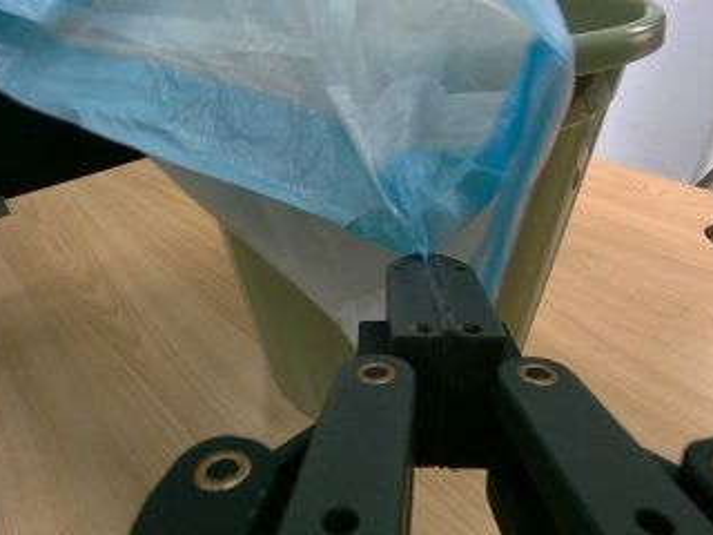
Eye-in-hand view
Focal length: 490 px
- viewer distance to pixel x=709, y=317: 31.8 cm.
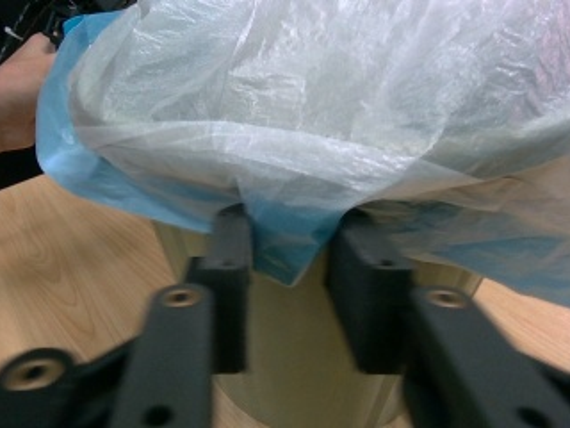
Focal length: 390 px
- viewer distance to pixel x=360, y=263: 7.8 cm.
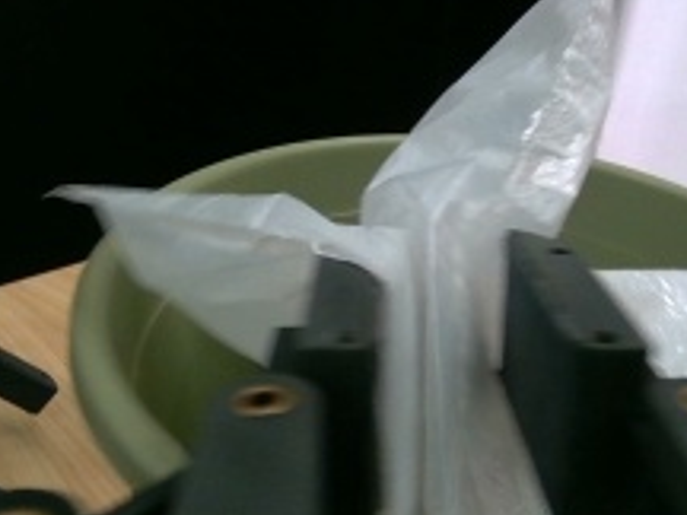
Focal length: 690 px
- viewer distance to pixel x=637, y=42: 175.4 cm.
